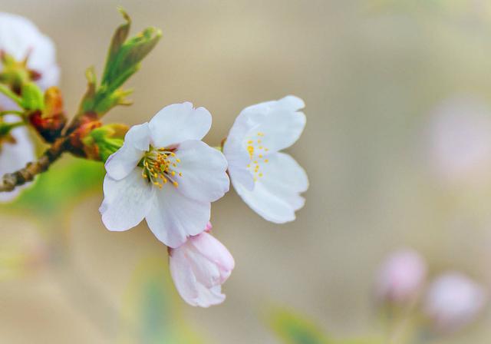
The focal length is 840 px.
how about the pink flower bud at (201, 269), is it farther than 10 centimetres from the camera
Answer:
Yes.
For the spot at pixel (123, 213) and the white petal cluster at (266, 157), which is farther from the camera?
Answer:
white petal cluster at (266, 157)
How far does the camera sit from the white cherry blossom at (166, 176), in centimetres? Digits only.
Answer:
18.9
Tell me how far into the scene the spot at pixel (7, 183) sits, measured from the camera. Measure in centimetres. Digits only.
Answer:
18.5
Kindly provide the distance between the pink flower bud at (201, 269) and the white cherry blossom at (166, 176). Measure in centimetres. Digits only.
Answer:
2.2
